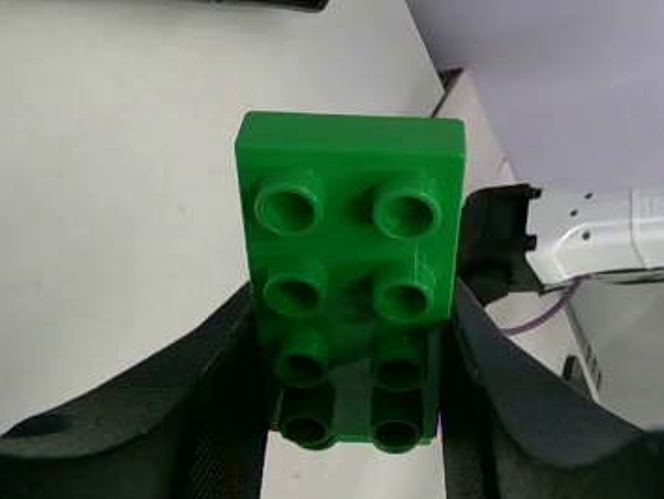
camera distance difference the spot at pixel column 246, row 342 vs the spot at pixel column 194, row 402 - 29 millimetres
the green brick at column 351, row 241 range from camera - 109 millimetres
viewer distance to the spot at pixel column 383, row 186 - 102 millimetres
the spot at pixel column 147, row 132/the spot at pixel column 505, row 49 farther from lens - the spot at pixel column 505, row 49
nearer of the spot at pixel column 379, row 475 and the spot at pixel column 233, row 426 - the spot at pixel column 233, row 426
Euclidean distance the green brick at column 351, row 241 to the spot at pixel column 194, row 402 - 35 millimetres
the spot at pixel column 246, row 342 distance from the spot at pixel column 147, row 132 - 376 millimetres
